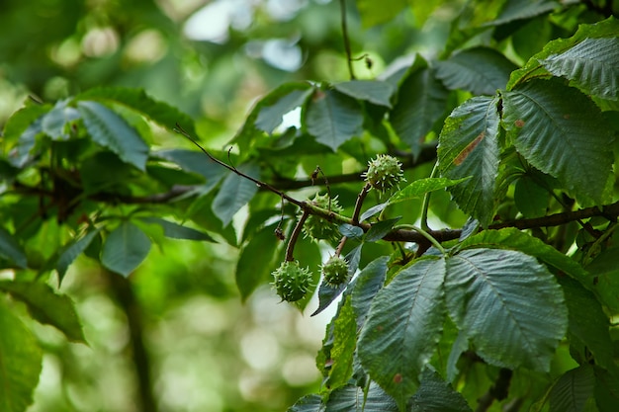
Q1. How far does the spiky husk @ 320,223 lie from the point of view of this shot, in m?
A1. approx. 1.196 m

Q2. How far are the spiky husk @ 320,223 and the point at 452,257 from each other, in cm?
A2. approx. 18.3 cm

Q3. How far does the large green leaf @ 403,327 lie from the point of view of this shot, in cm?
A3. approx. 100.9 cm

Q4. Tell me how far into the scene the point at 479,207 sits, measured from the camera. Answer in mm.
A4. approx. 1099 mm

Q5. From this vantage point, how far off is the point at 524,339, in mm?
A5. approx. 970 mm

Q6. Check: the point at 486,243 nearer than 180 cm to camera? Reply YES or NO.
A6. YES

